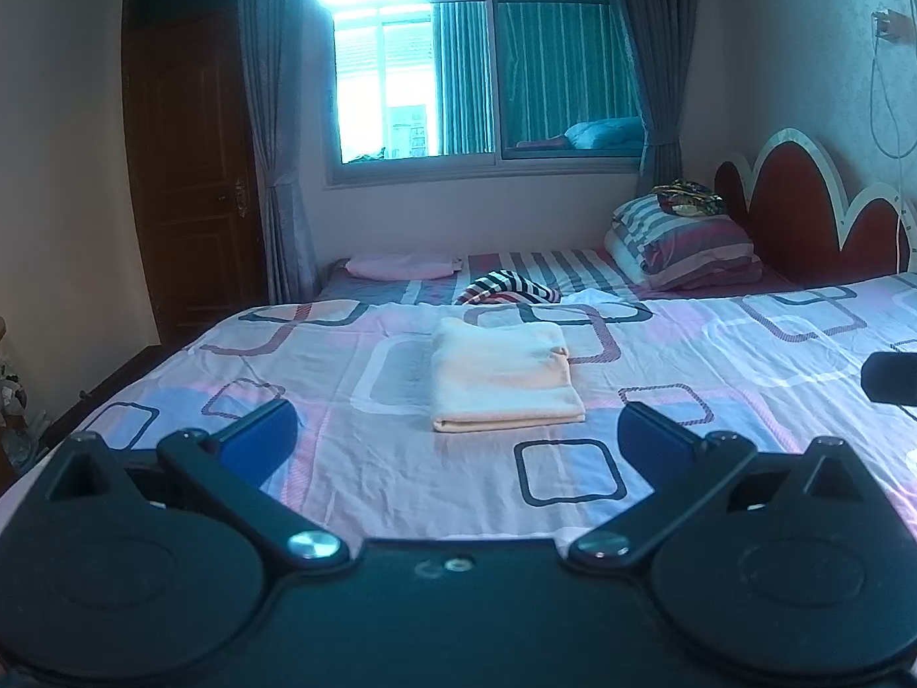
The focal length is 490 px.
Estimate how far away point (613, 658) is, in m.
0.040
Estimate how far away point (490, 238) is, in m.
2.426
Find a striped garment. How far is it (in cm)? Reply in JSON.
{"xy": [513, 289], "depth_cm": 141.5}
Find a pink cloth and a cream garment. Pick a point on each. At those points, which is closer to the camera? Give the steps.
Pink cloth: pixel (400, 267), depth: about 217.5 cm
Cream garment: pixel (503, 378), depth: about 63.4 cm
Comparison: 63.4 < 217.5
Answer: cream garment
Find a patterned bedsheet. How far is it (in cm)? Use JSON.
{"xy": [748, 406], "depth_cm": 54.7}
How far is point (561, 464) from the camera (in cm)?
48.9
